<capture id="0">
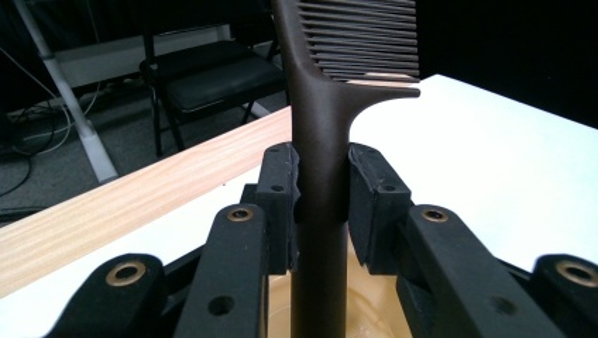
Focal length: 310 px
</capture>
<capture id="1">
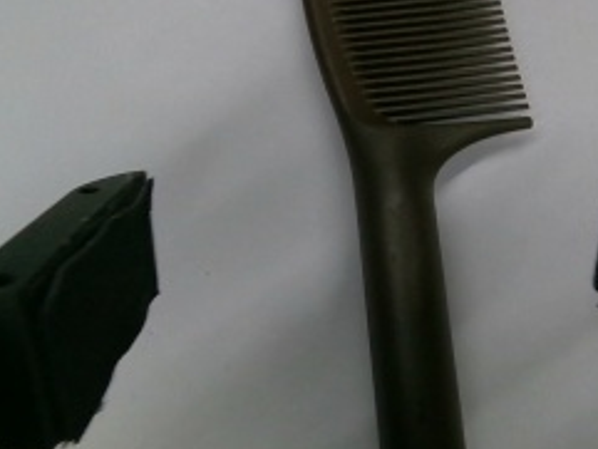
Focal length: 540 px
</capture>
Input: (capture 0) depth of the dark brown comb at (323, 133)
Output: 10.0 cm
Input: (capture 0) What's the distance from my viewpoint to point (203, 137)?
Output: 138.0 cm
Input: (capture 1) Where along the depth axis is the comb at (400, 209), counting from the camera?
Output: 12.2 cm
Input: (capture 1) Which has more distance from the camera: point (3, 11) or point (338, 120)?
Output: Point (3, 11)
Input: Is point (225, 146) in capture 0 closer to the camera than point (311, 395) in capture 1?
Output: Nope
